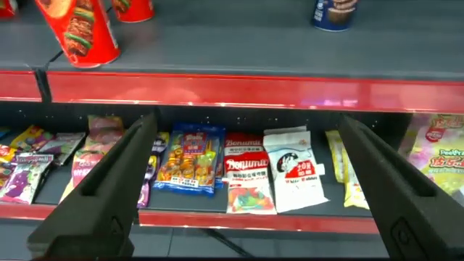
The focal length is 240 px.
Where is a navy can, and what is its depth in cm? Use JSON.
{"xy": [334, 11], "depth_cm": 36.9}
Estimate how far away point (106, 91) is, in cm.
31.0
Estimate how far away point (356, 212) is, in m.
0.61
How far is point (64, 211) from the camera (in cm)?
7.5
